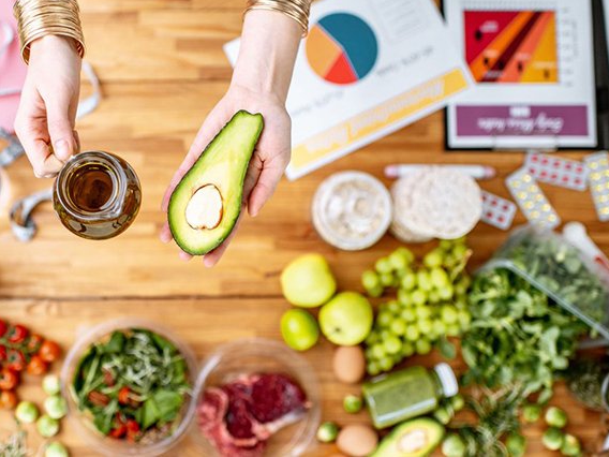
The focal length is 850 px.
What's the green grape bunch near column 417, row 303's width in centimeters? No need to be exact. Use a full sentence. Answer: The green grape bunch near column 417, row 303 is roughly 14 centimetres across.
How far away from the viewer does the printed chart document near column 367, row 68 sit in centimeters? No need to be exact. Use a full sentence. Answer: The printed chart document near column 367, row 68 appears at a camera distance of 114 centimetres.
What length does the green grape bunch near column 417, row 303 have in centimeters? No need to be exact. Use a full sentence. Answer: Measured along its longest side, the green grape bunch near column 417, row 303 is about 20 centimetres.
